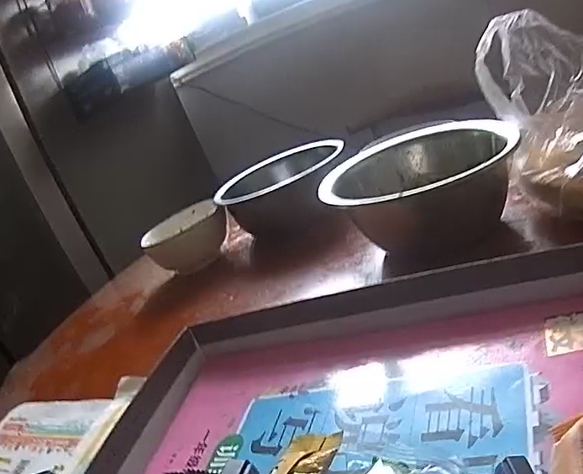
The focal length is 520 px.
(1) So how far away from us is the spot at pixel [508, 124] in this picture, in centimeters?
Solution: The camera is 39.0 cm from the spot at pixel [508, 124].
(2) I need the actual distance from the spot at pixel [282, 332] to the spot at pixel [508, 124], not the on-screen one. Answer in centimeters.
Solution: 24.5 cm
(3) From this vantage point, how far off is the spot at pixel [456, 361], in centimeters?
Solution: Estimated at 26.4 cm.
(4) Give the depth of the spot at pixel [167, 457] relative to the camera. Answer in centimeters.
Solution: Close to 29.5 cm.
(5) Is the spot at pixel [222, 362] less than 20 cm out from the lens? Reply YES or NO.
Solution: NO
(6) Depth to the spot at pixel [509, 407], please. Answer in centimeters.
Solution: Roughly 21.8 cm from the viewpoint.
